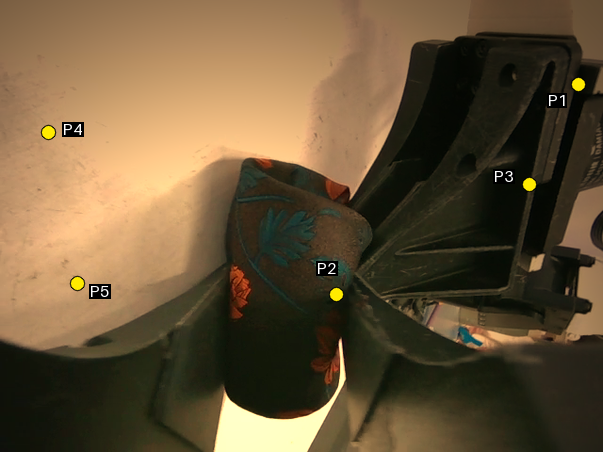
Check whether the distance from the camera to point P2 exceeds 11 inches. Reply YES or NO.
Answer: NO
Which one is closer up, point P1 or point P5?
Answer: point P5
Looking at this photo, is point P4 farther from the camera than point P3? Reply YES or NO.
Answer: NO
